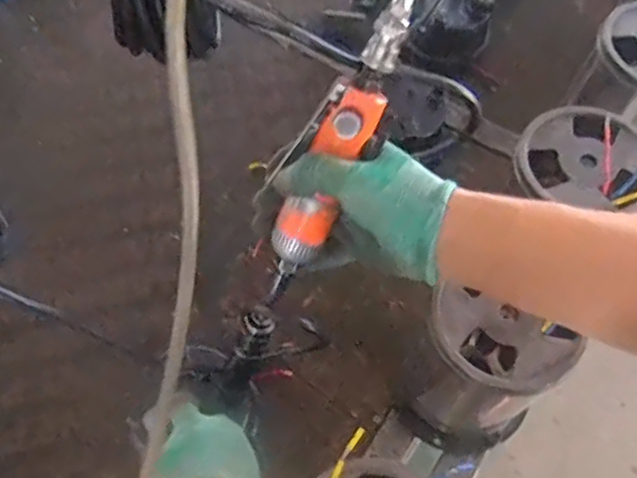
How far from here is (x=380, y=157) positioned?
1.466 ft

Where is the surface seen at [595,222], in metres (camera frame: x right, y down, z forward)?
(0.171, -0.010, 0.392)

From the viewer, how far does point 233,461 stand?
17.46 inches

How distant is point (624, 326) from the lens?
1.292ft

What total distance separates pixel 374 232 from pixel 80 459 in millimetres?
396

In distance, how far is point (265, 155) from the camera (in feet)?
2.578

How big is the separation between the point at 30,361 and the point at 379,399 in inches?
14.46

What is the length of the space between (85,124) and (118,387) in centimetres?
35.5

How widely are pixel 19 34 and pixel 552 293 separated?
0.797m

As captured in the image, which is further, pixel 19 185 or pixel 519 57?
pixel 519 57

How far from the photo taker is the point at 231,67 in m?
0.843

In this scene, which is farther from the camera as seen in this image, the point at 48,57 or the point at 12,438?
the point at 48,57

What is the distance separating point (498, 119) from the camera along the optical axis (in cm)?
83.0

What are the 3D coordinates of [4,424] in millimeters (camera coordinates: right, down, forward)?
(-316, 187, 625)

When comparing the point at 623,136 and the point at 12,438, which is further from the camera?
the point at 12,438

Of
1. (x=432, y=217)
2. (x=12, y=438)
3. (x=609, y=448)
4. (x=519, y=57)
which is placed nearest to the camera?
(x=432, y=217)

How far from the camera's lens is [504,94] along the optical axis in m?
0.845

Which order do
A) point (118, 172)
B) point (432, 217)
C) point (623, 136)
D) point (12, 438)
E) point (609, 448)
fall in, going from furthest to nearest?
point (609, 448)
point (118, 172)
point (12, 438)
point (623, 136)
point (432, 217)

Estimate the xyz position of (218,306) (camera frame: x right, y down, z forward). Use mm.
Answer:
(-109, 74, 682)

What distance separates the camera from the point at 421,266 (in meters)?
0.437

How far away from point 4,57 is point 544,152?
0.716m

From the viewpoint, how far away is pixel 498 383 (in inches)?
17.70

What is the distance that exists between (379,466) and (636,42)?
1.557 feet
